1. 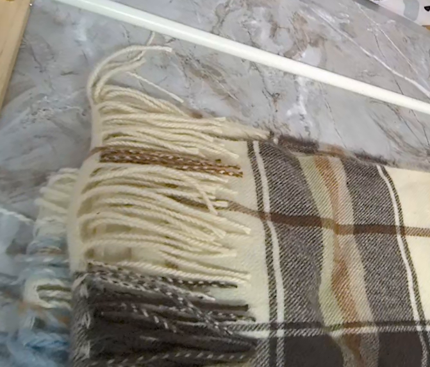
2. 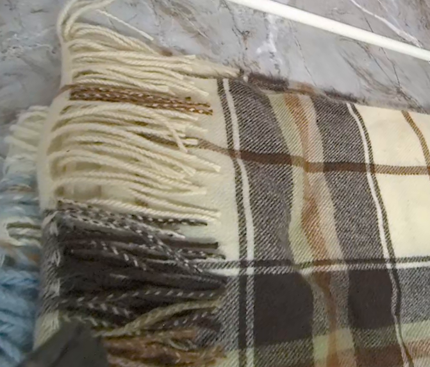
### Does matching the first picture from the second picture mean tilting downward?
No

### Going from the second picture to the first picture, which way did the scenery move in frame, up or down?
Down

